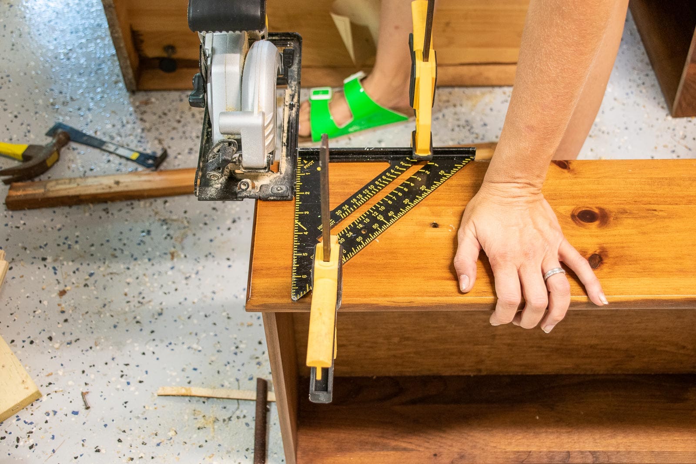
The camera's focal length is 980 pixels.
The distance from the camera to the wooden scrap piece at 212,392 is 1.71 m.
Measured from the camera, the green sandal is 2.01 m away.
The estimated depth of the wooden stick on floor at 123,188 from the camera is 1.91 m.
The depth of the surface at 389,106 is 2.02 m.
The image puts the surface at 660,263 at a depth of 1.39 m.
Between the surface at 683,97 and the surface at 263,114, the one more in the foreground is the surface at 263,114.
